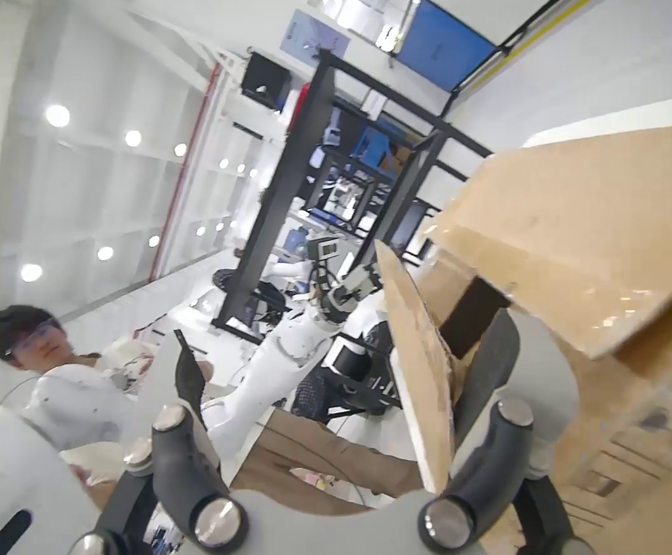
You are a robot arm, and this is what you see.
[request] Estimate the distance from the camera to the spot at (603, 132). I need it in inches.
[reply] Close to 16.6in.
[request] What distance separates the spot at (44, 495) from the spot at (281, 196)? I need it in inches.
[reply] Around 32.4in, point to point.
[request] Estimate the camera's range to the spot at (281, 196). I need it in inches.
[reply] 37.9in or so.
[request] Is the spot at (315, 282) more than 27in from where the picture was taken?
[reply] no
